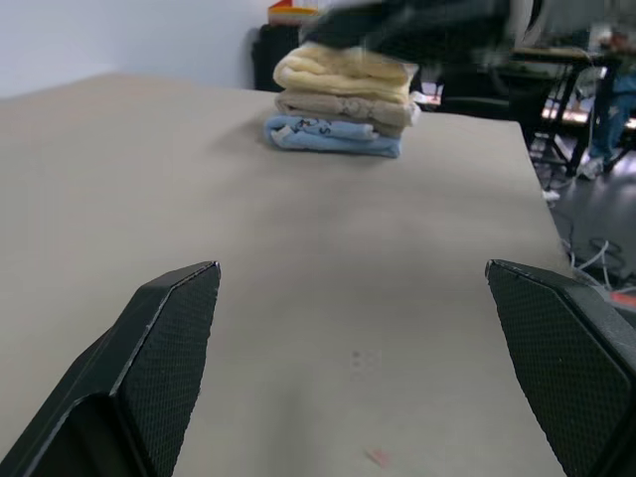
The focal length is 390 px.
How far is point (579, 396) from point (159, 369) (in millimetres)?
72

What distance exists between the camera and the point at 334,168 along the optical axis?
42.8 cm

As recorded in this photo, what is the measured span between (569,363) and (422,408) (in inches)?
4.79

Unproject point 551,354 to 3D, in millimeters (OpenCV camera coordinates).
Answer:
(45, 22, 75)

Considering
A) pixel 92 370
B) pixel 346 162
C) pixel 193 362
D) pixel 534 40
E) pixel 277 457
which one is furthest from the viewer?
pixel 346 162

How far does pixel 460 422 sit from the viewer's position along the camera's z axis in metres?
0.173

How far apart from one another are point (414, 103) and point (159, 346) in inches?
17.47

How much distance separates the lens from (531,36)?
242 mm

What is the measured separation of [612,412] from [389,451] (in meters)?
0.118

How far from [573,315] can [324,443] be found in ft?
0.405

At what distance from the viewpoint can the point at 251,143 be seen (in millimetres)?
482

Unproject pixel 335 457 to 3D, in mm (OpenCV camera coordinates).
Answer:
(6, 87, 157)

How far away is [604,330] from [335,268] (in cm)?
20.4

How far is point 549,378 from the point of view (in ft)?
0.249

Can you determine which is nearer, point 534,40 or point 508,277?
point 508,277

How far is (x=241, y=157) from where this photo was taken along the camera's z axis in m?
0.442

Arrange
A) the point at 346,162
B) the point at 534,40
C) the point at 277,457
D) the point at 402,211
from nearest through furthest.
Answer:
the point at 277,457, the point at 534,40, the point at 402,211, the point at 346,162

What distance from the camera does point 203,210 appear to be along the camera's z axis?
329mm

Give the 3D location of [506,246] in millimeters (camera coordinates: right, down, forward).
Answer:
(145, 5, 305)

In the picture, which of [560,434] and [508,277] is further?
[508,277]

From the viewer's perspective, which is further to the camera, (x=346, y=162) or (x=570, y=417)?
(x=346, y=162)

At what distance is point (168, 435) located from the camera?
0.070m

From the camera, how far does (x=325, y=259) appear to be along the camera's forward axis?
0.899 ft
